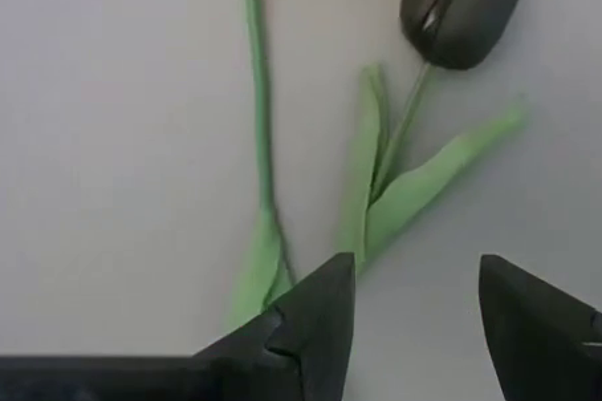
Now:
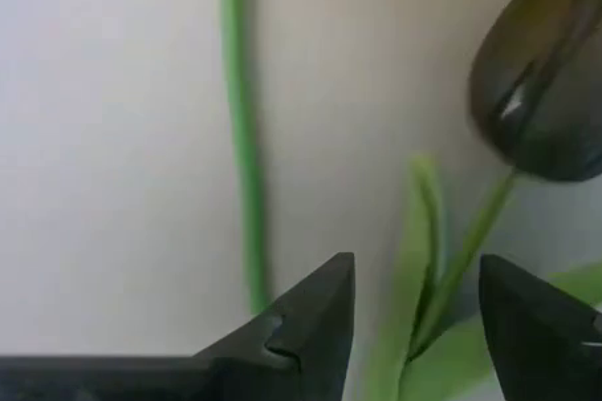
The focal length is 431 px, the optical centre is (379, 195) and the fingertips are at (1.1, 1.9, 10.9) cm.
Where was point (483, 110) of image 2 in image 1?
[411, 27]
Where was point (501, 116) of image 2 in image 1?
[423, 28]
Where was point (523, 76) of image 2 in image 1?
[436, 0]
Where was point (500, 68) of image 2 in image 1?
out of view
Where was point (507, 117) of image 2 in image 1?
[426, 29]
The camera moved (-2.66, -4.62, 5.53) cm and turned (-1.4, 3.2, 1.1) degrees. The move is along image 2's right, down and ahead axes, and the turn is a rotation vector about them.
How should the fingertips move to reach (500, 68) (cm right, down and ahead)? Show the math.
In image 1: out of view, so can't triangulate
Estimated depth: about 9.3 cm
Right of the camera = (x - centre x) * depth / focal length = (500 - 379) * 9.3 / 431 = 2.6 cm
Down from the camera = (y - centre y) * depth / focal length = (68 - 195) * 9.3 / 431 = -2.7 cm
Offset = (right, down, depth) - fingertips = (2.6, -2.7, 9.3) - (1.1, 1.9, 10.9) = (1.5, -4.6, -1.6) cm
If I closed now, would that point be between the fingertips? no
